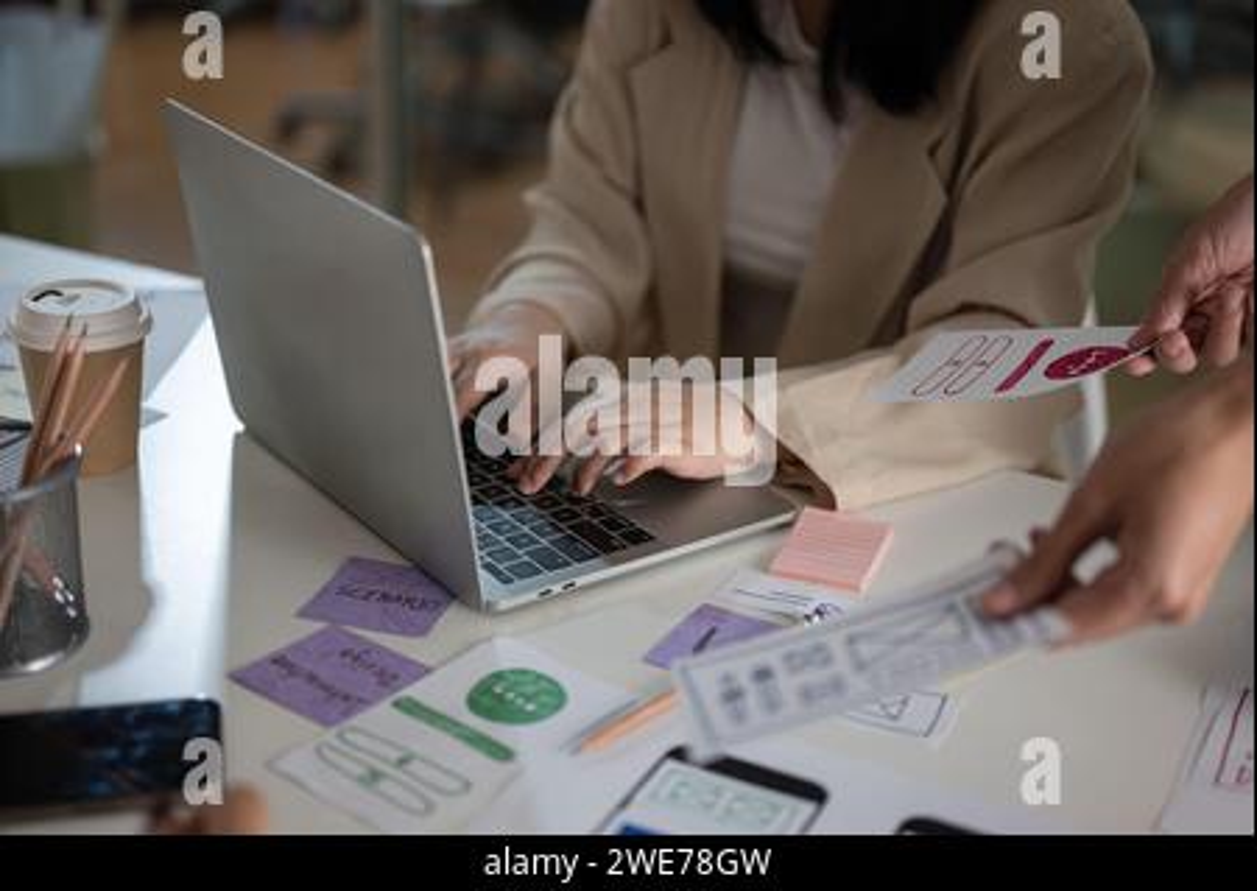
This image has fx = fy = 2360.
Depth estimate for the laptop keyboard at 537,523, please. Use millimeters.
1301 mm
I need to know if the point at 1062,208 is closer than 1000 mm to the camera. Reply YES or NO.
NO
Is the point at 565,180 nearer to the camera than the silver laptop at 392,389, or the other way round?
the silver laptop at 392,389
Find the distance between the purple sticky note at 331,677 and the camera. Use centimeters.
117.4 cm
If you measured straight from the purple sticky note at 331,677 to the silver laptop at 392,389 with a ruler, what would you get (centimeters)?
14.7 cm
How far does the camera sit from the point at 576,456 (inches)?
52.6 in
